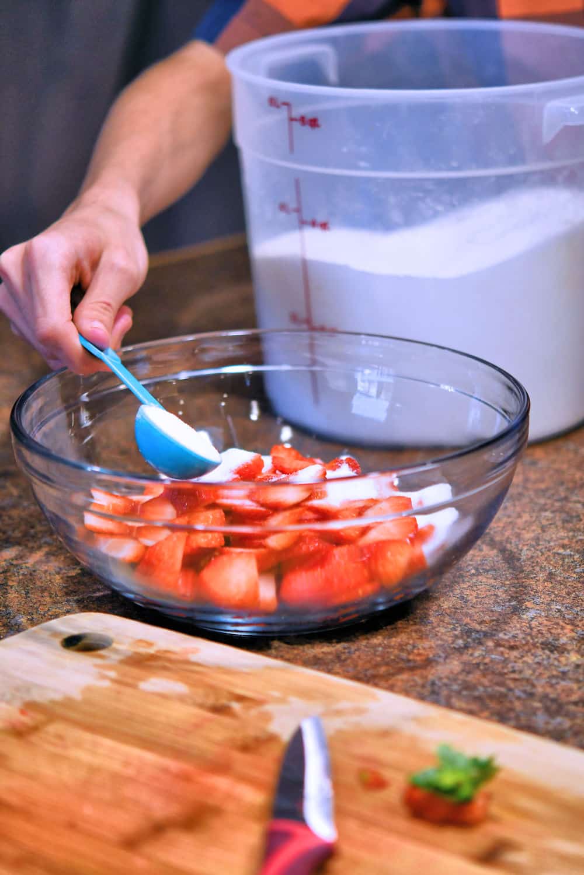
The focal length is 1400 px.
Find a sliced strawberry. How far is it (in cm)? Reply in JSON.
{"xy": [328, 579], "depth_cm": 62.0}
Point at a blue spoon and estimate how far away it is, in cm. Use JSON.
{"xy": [159, 427], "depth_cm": 68.8}
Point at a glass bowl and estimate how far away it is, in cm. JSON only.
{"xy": [287, 506], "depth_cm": 61.8}
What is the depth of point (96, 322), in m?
0.724
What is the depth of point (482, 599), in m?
0.693
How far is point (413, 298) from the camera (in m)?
0.791
